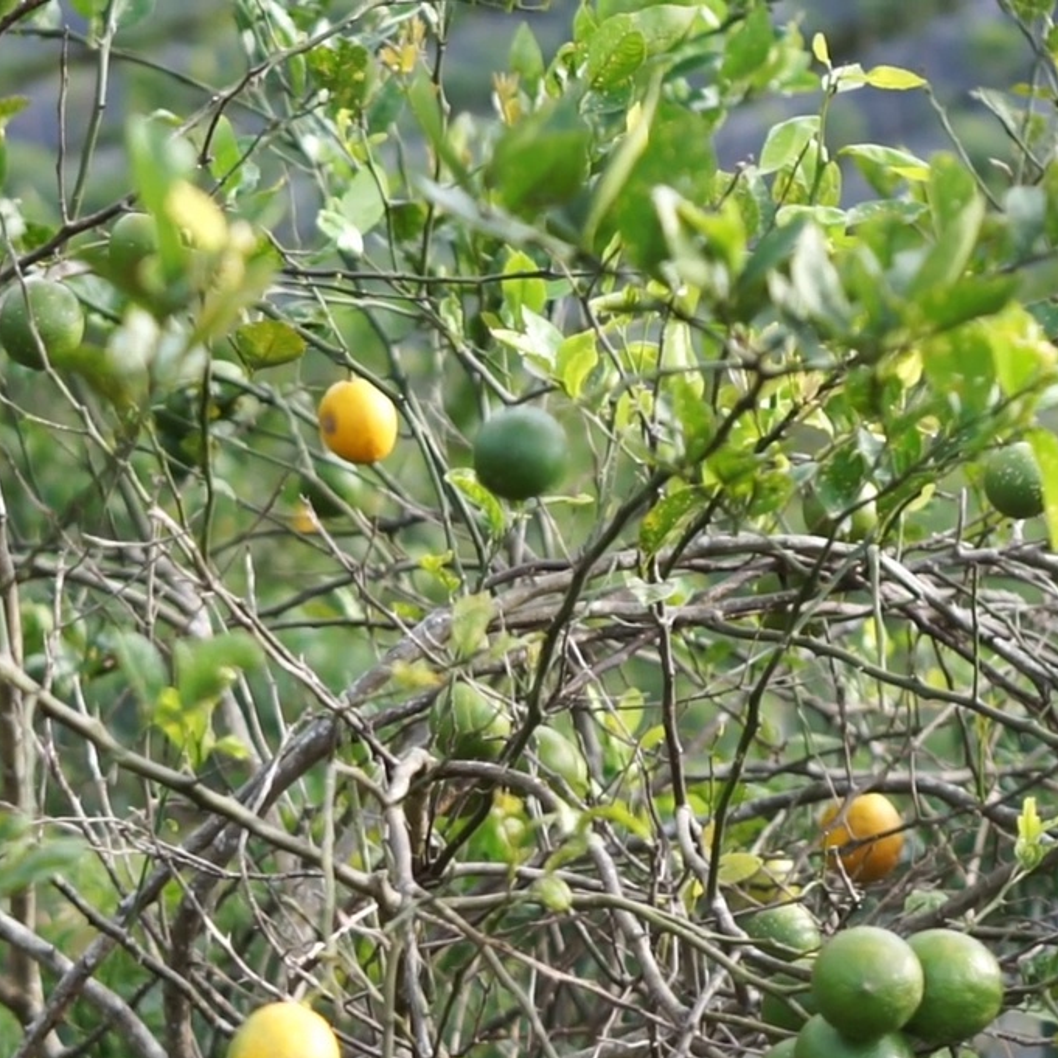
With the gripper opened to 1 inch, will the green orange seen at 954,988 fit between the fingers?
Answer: no
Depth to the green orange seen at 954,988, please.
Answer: ~142.9 centimetres
